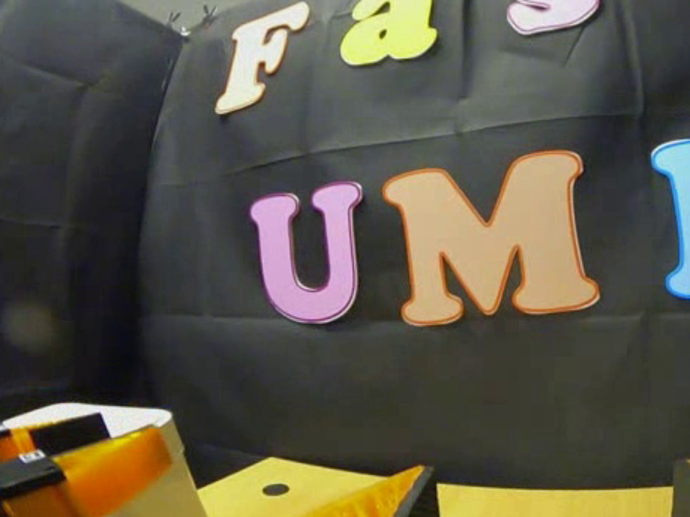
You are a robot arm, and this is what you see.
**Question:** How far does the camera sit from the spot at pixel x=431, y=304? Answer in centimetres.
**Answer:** 82.9 centimetres

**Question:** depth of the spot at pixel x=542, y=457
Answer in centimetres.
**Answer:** 70.2 centimetres

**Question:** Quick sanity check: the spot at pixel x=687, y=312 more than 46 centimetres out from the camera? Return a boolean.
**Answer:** true

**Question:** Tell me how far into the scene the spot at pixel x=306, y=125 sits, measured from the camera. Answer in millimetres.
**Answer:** 1029 millimetres

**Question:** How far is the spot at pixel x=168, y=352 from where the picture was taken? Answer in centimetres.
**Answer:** 117.1 centimetres

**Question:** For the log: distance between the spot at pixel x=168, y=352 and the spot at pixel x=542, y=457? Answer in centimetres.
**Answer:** 90.6 centimetres

